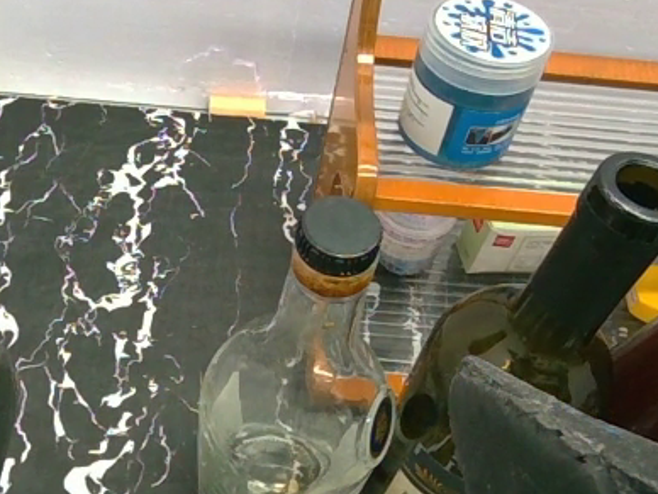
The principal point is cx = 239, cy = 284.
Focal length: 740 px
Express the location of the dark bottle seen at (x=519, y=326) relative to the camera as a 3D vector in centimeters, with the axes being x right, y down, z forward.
[10.1, 1.5, 26.5]

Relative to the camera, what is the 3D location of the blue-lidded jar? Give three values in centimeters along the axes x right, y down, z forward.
[12.0, -11.5, 35.9]

